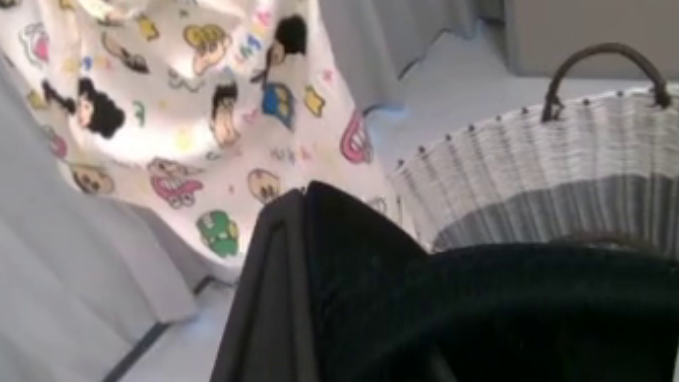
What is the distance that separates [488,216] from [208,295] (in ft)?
2.414

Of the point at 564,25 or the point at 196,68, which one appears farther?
the point at 564,25

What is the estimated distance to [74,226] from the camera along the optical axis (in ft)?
4.216

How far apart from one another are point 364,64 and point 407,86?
0.182 meters

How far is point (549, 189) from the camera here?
100.8 cm

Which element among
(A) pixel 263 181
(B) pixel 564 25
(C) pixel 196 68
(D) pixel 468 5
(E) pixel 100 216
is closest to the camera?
(C) pixel 196 68

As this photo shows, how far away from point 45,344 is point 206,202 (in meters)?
0.878

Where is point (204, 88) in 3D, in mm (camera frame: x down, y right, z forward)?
(-81, -108, 518)

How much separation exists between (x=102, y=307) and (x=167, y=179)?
87.8 cm

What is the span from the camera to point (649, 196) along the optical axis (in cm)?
98.1

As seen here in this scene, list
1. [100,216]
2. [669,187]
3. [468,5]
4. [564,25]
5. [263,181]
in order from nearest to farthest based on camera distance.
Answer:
[263,181]
[669,187]
[100,216]
[564,25]
[468,5]

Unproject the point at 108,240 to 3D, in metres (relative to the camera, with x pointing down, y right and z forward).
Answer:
(0.106, -0.490, 1.343)

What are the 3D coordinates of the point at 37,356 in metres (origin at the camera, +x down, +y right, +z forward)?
(0.341, -0.620, 1.268)

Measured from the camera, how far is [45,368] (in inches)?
50.52

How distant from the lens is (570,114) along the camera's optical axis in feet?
3.016

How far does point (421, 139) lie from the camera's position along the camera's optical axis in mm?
1719

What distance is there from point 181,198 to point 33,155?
71.8cm

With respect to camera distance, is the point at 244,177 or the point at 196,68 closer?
the point at 196,68

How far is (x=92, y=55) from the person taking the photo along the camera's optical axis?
0.557 metres

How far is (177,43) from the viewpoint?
0.507 meters

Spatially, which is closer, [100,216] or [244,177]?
[244,177]

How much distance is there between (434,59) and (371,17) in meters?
0.319

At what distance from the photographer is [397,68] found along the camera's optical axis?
1920 millimetres
